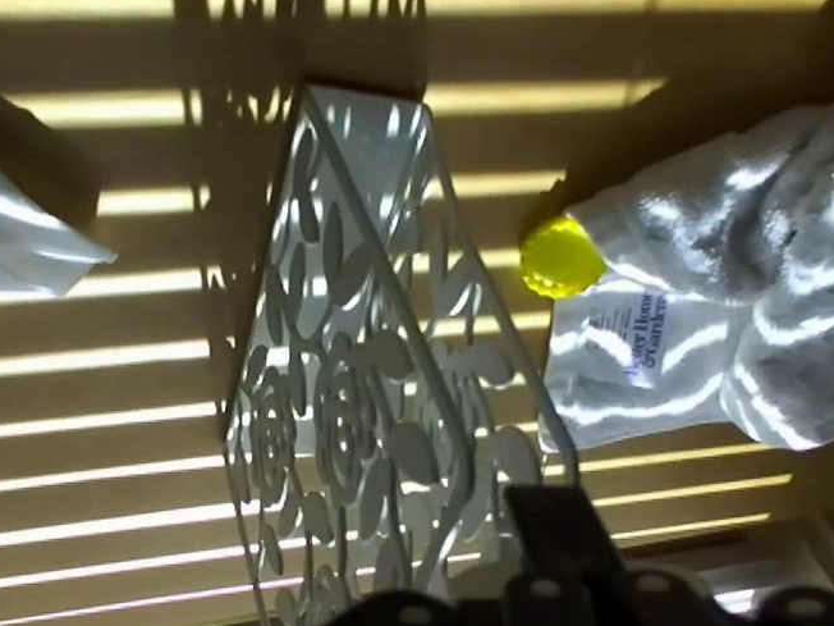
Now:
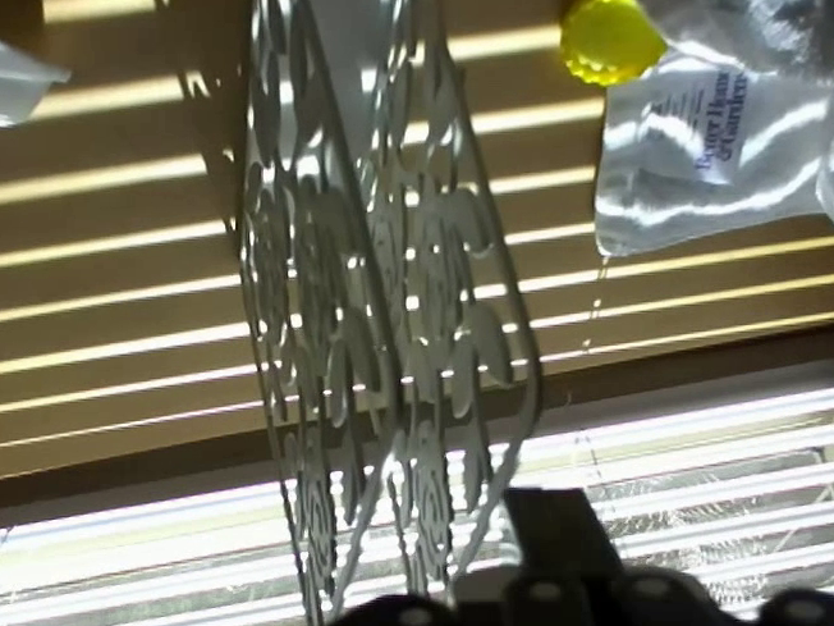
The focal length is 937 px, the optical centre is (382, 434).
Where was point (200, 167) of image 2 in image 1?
[204, 351]
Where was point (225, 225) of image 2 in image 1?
[216, 408]
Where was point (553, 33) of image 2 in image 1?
[513, 255]
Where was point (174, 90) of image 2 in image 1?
[195, 280]
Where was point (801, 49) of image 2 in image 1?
[713, 272]
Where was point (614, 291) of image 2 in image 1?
hidden
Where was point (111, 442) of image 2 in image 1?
out of view
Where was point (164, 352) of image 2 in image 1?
[134, 533]
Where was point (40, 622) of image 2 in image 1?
out of view
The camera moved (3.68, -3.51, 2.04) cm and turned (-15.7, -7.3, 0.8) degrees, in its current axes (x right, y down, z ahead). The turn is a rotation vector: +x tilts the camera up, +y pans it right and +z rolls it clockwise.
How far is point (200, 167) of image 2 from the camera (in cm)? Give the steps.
Same point in image 1: (204, 351)
Lens distortion: small
Without the rotation = (204, 351) rotated by (15.7, 7.3, -0.8) degrees = (316, 84)
Shift in x = 316 - 200 = 116 px
Pixels from centre = 316 - 382 = -66 px
Depth = (focal length * move right - pixels from centre * move ahead) / shift = (937 * 3.68 - (-66) * 2.04) / 116 = (3448.16 - (-134.64)) / 116 = 3582.8 / 116 = 30.9 cm
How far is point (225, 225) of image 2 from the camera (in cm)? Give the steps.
Same point in image 1: (216, 408)
Lens distortion: small
Without the rotation = (216, 408) rotated by (15.7, 7.3, -0.8) degrees = (331, 146)
Shift in x = 331 - 225 = 106 px
Pixels from centre = 331 - 382 = -51 px
Depth = (focal length * move right - pixels from centre * move ahead) / shift = (937 * 3.68 - (-51) * 2.04) / 106 = (3448.16 - (-104.04)) / 106 = 3552.2 / 106 = 33.5 cm
